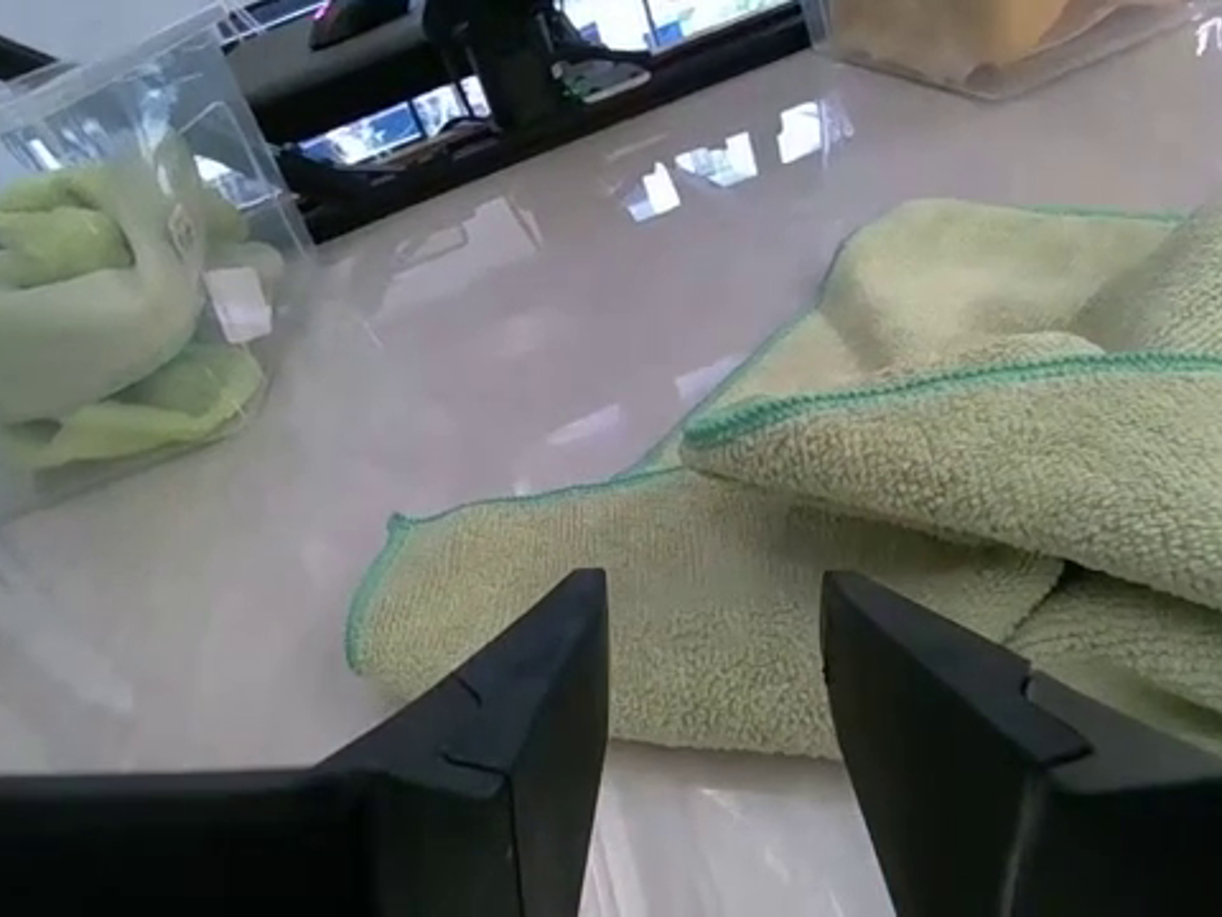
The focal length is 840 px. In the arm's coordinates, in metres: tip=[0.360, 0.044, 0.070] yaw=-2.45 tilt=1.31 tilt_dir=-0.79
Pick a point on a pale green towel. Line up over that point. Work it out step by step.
Pale green towel: at (1141, 485)
Spot straight below the gripper: (832, 896)
Offset right in the image ≈ 0.068 m
Offset up in the image ≈ 0.036 m
Image right, in the arm's axes = (cos(yaw), sin(yaw)) = (cos(-2.45), sin(-2.45)) = (-0.770, -0.638)
Image up, in the arm's axes = (-sin(yaw), cos(yaw)) = (0.638, -0.770)
Move = offset right × image right + offset up × image up = 0.068 × (-0.770, -0.638) + 0.036 × (0.638, -0.770) = (-0.029, -0.071) m
Target = tip + move = (0.360, 0.044) + (-0.029, -0.071) = (0.331, -0.027) m
Distance to move = √((-0.029)² + (-0.071)²) = 0.077 m
Lined up before moving (within 0.02 m)? 0.077 ≥ 0.02, so no
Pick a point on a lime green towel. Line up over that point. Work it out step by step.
Lime green towel: at (49, 317)
Spot straight below the gripper: (832, 896)
Offset right in the image ≈ -0.262 m
Offset up in the image ≈ 0.227 m
Image right, in the arm's axes = (cos(yaw), sin(yaw)) = (cos(-2.45), sin(-2.45)) = (-0.770, -0.638)
Image up, in the arm's axes = (-sin(yaw), cos(yaw)) = (0.638, -0.770)
Move = offset right × image right + offset up × image up = -0.262 × (-0.770, -0.638) + 0.227 × (0.638, -0.770) = (0.347, -0.008) m
Target = tip + move = (0.360, 0.044) + (0.347, -0.008) = (0.707, 0.036) m
Distance to move = √(0.347² + (-0.008)²) = 0.347 m
Lined up before moving (within 0.02 m)? 0.347 ≥ 0.02, so no
